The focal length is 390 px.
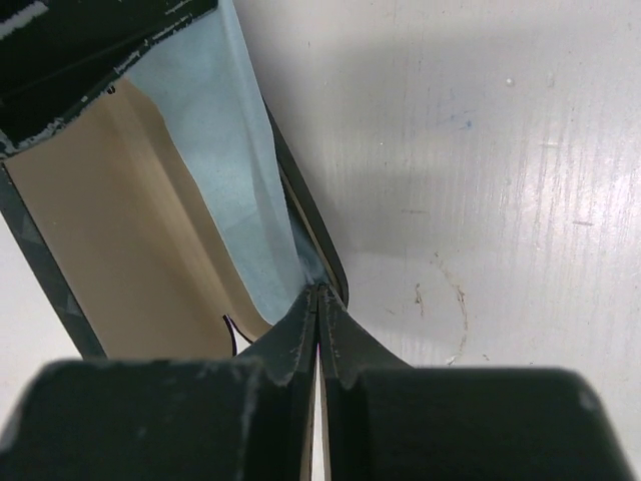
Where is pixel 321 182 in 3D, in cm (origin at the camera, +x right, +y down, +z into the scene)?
(0.0, -2.5, 16.9)

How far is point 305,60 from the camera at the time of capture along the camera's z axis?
0.16m

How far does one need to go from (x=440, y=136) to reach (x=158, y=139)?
11.7 centimetres

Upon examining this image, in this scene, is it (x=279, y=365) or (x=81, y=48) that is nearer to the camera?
(x=279, y=365)

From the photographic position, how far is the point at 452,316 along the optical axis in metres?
0.16

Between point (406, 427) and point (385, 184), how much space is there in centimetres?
13.7

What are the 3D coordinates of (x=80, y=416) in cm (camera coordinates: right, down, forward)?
(-1.9, 1.4, 3.1)

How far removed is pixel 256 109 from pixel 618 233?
140 millimetres

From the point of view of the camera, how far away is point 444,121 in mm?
149

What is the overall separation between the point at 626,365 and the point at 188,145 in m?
0.19

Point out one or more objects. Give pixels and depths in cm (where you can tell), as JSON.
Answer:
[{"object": "thin dark wire", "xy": [230, 329]}, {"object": "light-blue cloth", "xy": [215, 150], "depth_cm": 16.0}, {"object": "open case", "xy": [100, 230]}]

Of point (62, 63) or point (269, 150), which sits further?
point (269, 150)

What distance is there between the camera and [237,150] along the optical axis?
155mm

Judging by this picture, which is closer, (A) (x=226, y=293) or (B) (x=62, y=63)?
(B) (x=62, y=63)

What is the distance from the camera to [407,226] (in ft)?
0.53

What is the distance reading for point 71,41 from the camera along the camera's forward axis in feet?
0.32

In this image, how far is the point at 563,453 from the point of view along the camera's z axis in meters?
0.03

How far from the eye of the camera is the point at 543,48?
5.34 inches
